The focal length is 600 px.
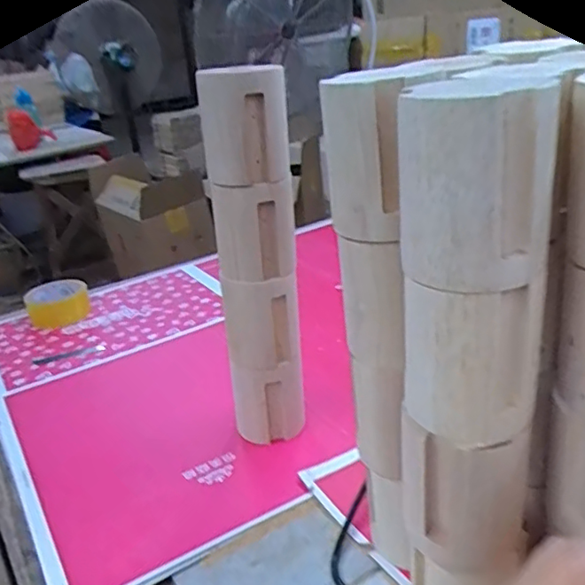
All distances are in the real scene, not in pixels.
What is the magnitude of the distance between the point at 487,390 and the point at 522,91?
16.0cm

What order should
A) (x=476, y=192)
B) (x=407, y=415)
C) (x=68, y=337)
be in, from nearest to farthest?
(x=476, y=192), (x=407, y=415), (x=68, y=337)

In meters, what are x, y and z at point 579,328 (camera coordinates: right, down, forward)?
(0.172, 0.022, 0.360)

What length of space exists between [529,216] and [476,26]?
8.359 feet

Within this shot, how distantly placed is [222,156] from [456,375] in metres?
0.333

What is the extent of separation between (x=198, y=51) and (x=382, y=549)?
81.24 inches

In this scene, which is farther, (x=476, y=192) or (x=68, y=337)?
(x=68, y=337)

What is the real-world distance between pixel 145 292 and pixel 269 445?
0.572 m

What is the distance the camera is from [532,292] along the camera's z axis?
1.064 feet

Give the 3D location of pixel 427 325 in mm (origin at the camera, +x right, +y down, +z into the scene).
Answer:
(77, 19, 343)

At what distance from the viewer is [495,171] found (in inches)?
11.45

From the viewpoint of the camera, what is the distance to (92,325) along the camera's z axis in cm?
104.6

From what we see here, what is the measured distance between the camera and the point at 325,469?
616 millimetres

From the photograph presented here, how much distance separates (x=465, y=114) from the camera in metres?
0.280

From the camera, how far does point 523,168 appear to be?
11.56 inches

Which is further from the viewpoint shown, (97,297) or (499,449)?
(97,297)

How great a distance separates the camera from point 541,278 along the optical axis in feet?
1.067

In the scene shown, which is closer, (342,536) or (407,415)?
(407,415)

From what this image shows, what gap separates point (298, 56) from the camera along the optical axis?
2.172 meters

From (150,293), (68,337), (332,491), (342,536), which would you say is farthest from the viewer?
(150,293)

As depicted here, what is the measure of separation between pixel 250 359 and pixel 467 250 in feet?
1.214

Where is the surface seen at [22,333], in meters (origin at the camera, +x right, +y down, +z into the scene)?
(-0.465, 0.071, 1.030)

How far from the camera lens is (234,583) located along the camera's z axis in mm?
512
